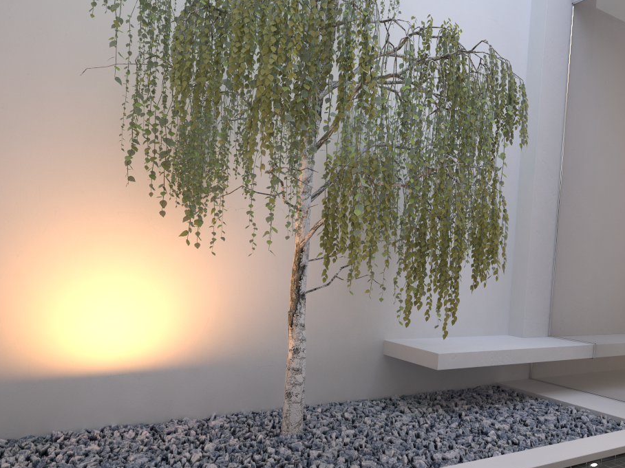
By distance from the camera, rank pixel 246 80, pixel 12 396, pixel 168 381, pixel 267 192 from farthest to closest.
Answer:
pixel 267 192, pixel 168 381, pixel 12 396, pixel 246 80

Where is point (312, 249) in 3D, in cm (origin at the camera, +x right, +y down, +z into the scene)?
(0, 10, 389)

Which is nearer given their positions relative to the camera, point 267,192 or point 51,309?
point 51,309

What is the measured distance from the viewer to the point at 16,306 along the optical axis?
3.32m

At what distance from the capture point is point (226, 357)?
145 inches

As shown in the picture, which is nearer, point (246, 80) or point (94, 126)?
point (246, 80)

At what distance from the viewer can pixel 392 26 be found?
4144mm

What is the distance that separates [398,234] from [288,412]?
59.6 inches

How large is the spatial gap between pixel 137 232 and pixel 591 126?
323 cm

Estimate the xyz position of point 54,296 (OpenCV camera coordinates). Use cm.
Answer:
(-124, 33, 338)

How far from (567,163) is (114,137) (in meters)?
3.17

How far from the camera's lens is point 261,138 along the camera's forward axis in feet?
7.56

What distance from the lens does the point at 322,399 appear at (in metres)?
3.90

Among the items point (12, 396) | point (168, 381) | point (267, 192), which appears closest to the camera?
point (12, 396)

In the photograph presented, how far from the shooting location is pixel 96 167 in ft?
11.4

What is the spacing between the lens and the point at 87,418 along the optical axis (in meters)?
3.41

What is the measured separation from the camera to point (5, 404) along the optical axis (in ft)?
10.8

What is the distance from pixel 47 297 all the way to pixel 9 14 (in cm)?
136

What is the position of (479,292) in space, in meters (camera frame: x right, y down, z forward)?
(1.28, 0.45, 4.40)

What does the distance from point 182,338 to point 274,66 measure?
1933 mm

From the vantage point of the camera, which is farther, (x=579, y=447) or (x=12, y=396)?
(x=12, y=396)

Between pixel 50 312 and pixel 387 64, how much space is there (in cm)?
248

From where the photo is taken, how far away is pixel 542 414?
3496 millimetres
